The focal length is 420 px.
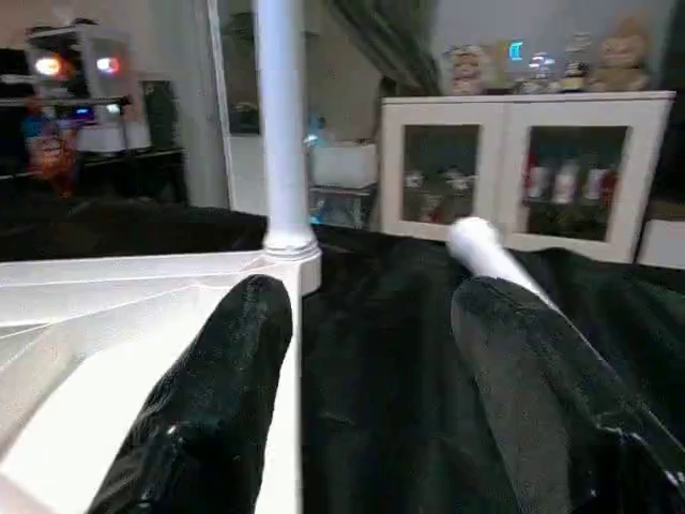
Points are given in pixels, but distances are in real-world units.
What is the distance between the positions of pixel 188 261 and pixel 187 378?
43.3 cm

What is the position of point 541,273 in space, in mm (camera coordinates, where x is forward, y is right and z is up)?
(492, 234, -16)

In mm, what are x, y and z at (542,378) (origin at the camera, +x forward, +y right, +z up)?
(72, 35, -20)

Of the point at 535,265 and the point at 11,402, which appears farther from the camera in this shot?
the point at 535,265

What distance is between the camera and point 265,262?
0.471m

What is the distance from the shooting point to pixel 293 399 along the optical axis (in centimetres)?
27.5

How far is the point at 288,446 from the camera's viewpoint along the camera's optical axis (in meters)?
0.240

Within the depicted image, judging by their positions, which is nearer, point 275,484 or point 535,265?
point 275,484

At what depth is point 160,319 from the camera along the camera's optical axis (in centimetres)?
39.5

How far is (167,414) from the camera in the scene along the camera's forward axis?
6.3 centimetres

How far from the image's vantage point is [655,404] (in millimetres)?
298

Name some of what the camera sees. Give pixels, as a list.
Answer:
- loose leg (477, 238)

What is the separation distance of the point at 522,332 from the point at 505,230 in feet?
3.759

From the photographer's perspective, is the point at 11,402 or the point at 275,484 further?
the point at 11,402

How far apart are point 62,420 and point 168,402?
29.1cm

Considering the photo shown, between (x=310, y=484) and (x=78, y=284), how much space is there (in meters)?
0.346

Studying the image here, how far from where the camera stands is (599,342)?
1.214 ft

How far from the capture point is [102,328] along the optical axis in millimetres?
378
